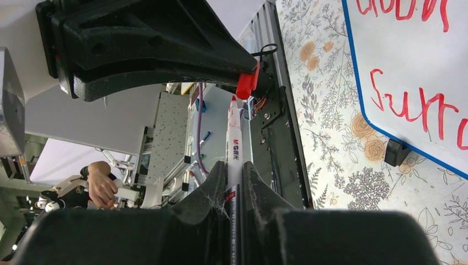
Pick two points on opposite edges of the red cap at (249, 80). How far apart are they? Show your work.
Physical size: about 1.4 cm
Edge pixels: (239, 78), (257, 82)
Apparent size = sqrt((257 - 239)^2 + (82 - 78)^2) = 18 px
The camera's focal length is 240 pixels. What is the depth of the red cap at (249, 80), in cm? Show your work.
Distance from the camera = focal length * physical size / apparent size = 240 * 1.4 / 18 = 18.7 cm
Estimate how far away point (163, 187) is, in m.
1.05
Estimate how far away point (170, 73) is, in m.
0.17
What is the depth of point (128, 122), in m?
2.32
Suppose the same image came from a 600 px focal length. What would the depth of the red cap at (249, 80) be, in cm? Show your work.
Distance from the camera = focal length * physical size / apparent size = 600 * 1.4 / 18 = 46.7 cm
